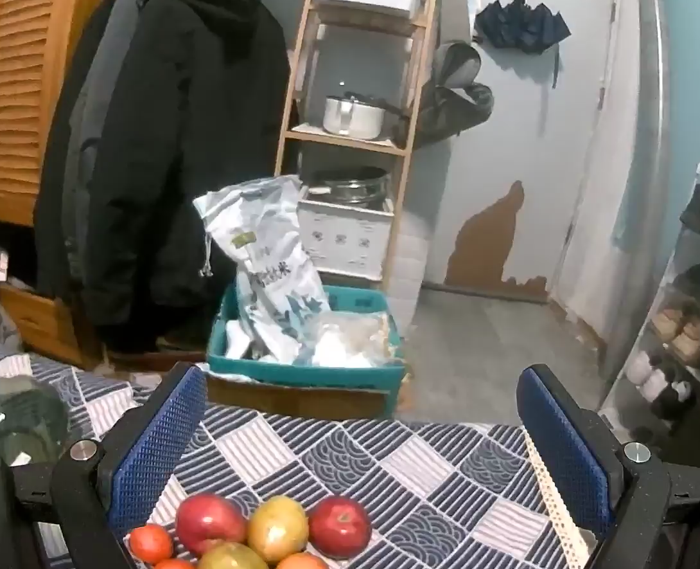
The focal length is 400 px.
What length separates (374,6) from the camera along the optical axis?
68.1 centimetres

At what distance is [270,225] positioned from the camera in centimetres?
74.4

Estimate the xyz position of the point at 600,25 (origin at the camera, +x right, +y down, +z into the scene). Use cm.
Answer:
(115.7, -117.8, 126.3)

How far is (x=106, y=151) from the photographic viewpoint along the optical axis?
59.4 cm

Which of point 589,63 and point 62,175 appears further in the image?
point 589,63

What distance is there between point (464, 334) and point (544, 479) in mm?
1121

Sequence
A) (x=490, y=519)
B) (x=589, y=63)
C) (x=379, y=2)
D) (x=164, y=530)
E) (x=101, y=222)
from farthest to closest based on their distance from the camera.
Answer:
(x=589, y=63), (x=379, y=2), (x=101, y=222), (x=490, y=519), (x=164, y=530)

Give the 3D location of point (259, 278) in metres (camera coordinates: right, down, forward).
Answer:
(-0.160, -0.009, 0.689)

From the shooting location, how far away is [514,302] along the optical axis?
6.027 feet

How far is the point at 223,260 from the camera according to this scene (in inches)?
29.32

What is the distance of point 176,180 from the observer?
68.8 cm

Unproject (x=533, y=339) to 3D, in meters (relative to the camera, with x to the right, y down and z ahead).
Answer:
(0.777, 0.244, 1.553)

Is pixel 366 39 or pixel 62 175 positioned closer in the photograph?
pixel 62 175

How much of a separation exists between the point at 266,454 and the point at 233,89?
0.692 meters

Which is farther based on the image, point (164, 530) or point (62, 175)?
point (62, 175)

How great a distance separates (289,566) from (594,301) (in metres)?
1.755

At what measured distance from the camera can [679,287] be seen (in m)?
0.831

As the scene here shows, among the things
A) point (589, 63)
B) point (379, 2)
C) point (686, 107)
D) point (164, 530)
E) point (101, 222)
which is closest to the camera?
point (164, 530)

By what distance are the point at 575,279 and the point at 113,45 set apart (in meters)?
1.969

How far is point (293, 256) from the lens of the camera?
31.54 inches

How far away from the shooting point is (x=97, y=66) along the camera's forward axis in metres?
0.576

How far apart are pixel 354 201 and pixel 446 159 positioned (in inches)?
14.64

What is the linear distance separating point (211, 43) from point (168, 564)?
2.773ft
